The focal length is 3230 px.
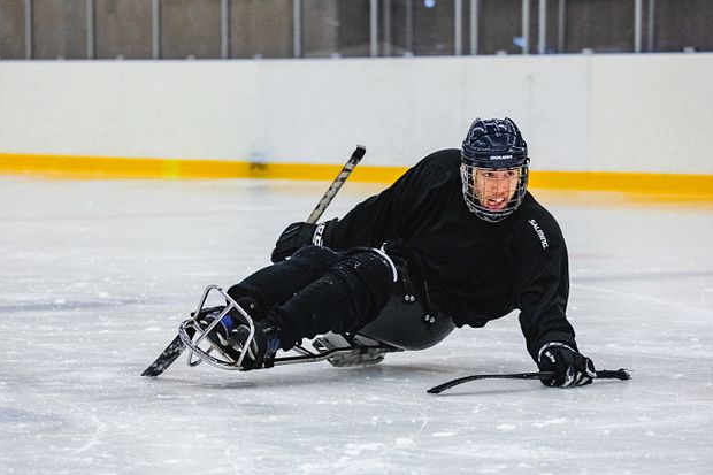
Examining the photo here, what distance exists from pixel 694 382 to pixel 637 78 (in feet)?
51.4

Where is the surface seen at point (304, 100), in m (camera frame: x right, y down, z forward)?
(-0.45, -1.17, 27.53)

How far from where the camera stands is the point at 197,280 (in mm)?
12864

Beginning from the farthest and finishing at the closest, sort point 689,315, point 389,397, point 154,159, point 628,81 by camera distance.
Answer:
point 154,159
point 628,81
point 689,315
point 389,397

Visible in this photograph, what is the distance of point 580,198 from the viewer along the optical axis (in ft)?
73.4

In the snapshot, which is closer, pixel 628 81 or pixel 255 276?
pixel 255 276

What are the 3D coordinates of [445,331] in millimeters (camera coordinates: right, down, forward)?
(230, 244, 8346)

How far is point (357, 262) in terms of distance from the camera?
789 cm

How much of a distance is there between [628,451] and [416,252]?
179 centimetres

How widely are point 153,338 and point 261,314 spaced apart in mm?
2088

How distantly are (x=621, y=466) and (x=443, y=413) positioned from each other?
1.12 meters

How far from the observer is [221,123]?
2830 cm

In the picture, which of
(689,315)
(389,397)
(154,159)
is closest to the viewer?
(389,397)

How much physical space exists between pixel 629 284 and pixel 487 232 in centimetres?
463

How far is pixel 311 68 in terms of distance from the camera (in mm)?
27604

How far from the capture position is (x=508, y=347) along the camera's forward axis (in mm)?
9488

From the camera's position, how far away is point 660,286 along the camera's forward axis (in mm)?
12532

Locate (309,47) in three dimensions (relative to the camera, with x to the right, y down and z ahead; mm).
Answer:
(-417, -1698, 28869)

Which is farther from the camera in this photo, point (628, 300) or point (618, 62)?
point (618, 62)

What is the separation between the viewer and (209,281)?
12.8 m

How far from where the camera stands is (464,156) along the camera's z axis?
26.1 feet

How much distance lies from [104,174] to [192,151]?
87 cm
